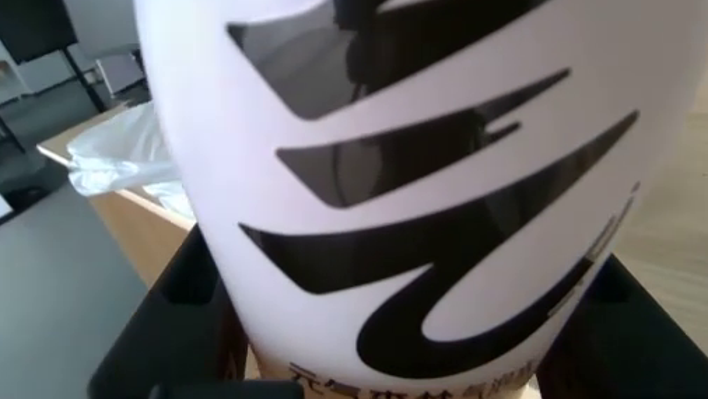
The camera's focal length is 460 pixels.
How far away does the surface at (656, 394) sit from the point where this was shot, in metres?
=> 0.067m
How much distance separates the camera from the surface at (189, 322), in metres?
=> 0.078m
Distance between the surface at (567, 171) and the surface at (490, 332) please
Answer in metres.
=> 0.027m
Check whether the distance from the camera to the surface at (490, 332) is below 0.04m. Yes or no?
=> no
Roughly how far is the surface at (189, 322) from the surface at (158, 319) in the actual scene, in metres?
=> 0.005m
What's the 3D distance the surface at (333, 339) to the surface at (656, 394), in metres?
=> 0.047m
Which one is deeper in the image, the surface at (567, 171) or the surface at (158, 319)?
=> the surface at (158, 319)
